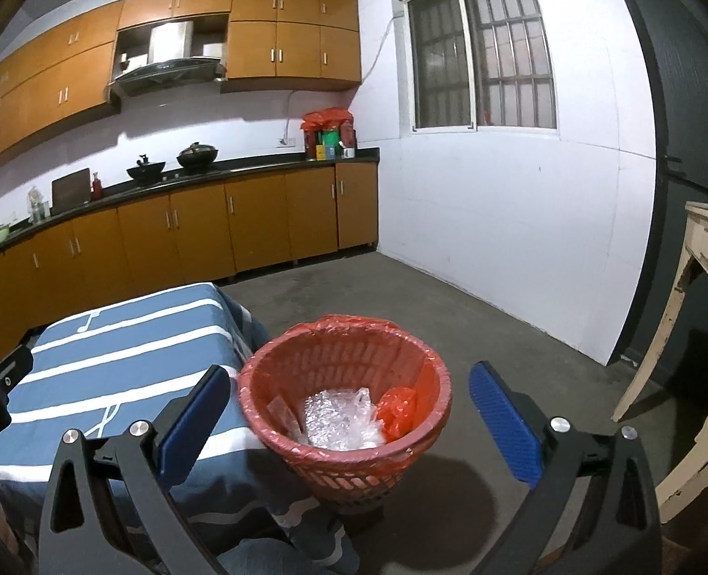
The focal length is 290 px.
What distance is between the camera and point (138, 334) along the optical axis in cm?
45.3

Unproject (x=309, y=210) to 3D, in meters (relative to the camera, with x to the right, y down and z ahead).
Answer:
(-0.319, -0.553, 1.999)

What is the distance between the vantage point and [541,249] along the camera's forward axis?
3.829ft

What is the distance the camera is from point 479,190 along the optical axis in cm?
140.4

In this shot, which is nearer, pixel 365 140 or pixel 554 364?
pixel 554 364

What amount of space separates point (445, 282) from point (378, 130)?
1.27 meters

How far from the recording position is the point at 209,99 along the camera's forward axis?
5.756 feet

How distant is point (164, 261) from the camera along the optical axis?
1.59m

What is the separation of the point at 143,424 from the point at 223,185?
74.09 inches

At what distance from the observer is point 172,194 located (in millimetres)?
1480

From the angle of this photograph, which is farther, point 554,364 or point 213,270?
point 213,270

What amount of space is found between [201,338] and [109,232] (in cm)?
160.9

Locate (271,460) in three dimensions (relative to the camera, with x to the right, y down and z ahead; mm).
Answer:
(-97, 206, 286)

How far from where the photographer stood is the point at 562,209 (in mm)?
1012

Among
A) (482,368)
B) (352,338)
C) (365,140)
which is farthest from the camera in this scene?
(365,140)

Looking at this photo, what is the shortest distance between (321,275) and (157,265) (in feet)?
3.77

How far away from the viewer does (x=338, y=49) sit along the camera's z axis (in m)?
1.76

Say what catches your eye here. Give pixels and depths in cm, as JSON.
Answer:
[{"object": "red-lined woven plastic basket", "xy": [300, 353], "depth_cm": 47.3}]
